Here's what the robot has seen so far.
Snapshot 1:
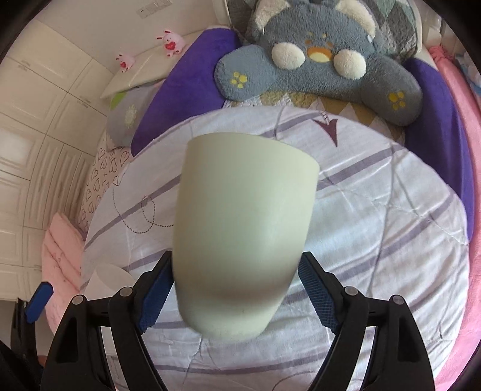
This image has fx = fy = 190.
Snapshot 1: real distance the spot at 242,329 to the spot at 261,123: 158 mm
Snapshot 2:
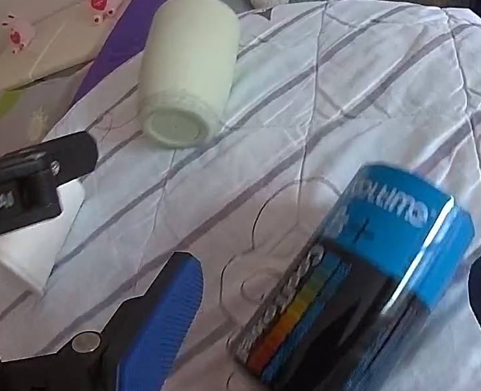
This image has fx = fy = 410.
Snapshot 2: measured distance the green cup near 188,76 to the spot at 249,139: 63 mm
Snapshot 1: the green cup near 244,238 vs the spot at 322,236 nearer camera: the green cup near 244,238
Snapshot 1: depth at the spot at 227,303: 80 mm
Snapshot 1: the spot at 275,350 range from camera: 114 mm
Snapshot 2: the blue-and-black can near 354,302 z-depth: 146 mm
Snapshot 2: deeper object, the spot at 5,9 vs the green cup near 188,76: the spot at 5,9
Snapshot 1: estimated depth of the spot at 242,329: 83 mm
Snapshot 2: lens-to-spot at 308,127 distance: 277 mm
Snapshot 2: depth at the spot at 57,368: 77 mm
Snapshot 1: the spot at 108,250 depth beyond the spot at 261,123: 39 mm
